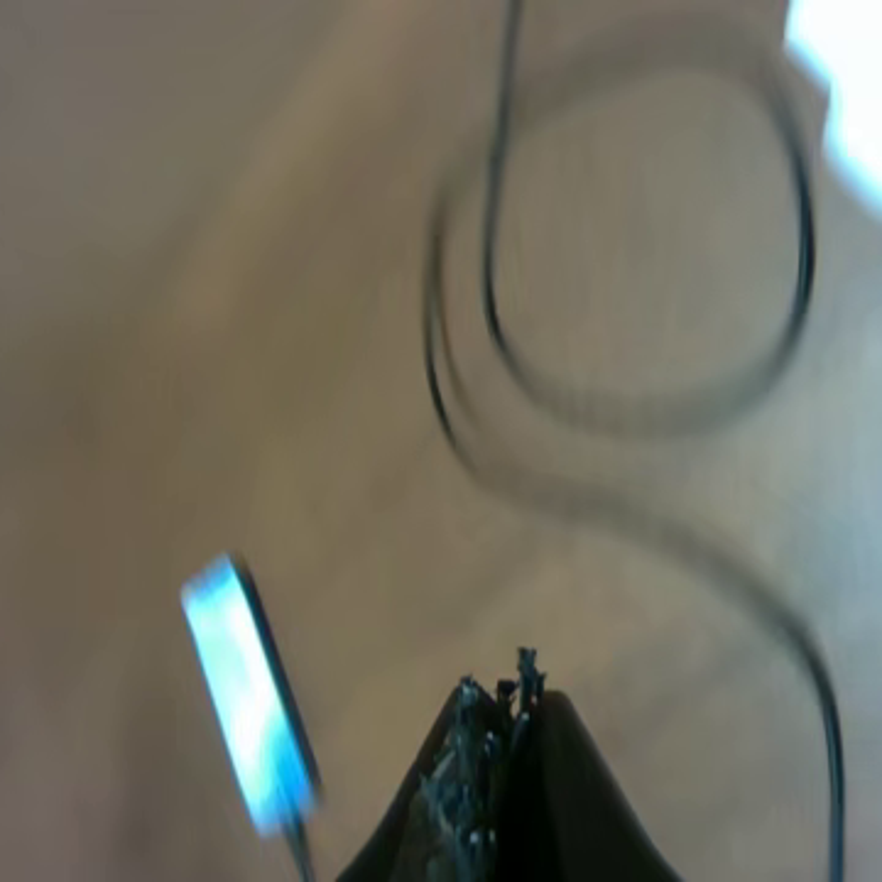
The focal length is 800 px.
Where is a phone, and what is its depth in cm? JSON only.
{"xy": [226, 616], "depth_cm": 54.5}
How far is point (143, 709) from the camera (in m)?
0.622
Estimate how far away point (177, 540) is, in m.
0.599
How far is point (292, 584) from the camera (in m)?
0.515
